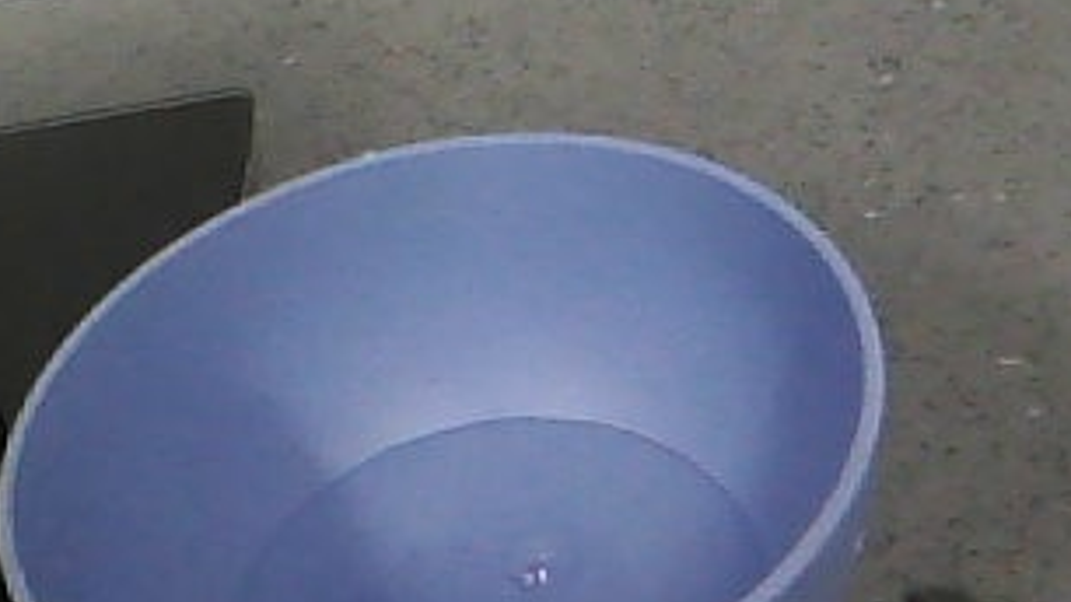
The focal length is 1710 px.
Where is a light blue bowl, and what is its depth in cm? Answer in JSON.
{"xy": [428, 512], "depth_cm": 35.4}
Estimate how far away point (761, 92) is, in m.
0.475
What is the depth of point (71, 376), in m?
0.312
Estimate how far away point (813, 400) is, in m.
0.305
